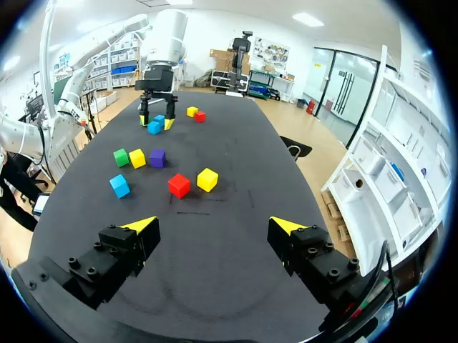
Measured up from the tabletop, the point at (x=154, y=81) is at 16.7cm.
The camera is 24.3cm above the tabletop.
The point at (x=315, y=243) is 17.8cm above the tabletop.
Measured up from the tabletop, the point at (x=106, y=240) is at 16.9cm.
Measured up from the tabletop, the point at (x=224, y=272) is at 0.0cm.
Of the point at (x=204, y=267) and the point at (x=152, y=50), the point at (x=204, y=267) is lower.
